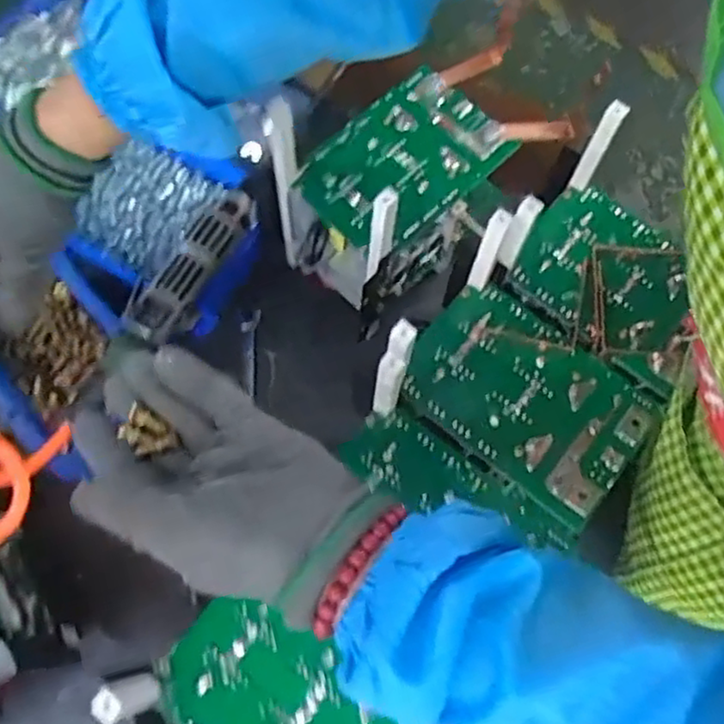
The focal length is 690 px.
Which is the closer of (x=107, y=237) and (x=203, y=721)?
(x=203, y=721)

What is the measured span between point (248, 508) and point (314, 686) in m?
0.178

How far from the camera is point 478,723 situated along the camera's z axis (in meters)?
0.260

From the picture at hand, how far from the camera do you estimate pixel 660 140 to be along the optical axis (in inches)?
62.74

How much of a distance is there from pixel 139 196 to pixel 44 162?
265 millimetres

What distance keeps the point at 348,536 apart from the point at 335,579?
1.9 centimetres

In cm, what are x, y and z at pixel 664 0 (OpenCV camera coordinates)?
(69.1, -82.6, 156.7)

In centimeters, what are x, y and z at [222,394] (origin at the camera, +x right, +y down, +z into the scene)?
(-7.2, 1.7, 35.1)

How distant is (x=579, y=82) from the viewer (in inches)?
64.29

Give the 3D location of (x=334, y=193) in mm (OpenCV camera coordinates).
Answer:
(-21, -131, 533)

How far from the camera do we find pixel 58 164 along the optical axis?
38.2cm

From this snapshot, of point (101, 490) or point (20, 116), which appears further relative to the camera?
point (20, 116)

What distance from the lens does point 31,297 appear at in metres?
0.438

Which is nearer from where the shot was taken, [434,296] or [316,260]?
[316,260]

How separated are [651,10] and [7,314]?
1.644 metres

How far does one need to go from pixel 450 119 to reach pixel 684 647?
1.429ft

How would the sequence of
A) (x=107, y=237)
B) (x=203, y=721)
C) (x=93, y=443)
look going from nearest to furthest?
(x=93, y=443), (x=203, y=721), (x=107, y=237)

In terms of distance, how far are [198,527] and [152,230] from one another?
0.416m

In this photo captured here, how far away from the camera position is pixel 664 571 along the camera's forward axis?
477mm

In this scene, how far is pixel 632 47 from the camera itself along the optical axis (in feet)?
5.273

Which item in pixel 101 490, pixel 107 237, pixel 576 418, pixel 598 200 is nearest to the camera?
pixel 101 490

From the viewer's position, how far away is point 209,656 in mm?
416

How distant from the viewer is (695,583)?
17.95 inches
